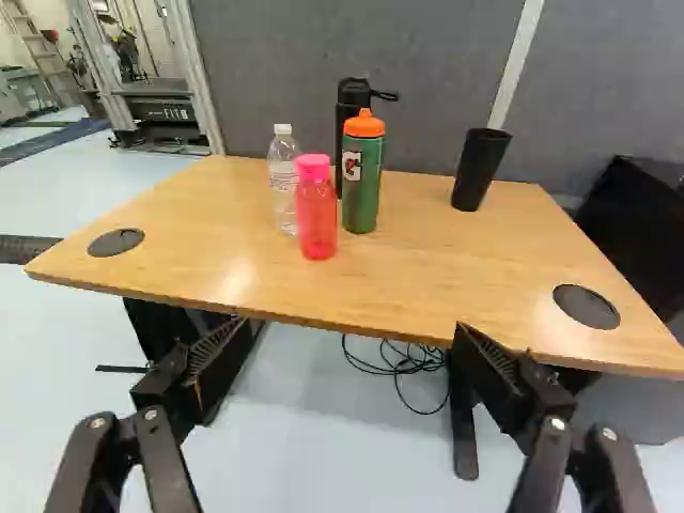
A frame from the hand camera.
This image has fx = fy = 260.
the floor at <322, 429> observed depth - 839 mm
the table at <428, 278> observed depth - 431 mm
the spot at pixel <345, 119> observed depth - 524 mm
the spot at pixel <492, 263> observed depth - 467 mm
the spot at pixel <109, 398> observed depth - 866 mm
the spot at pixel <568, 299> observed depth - 402 mm
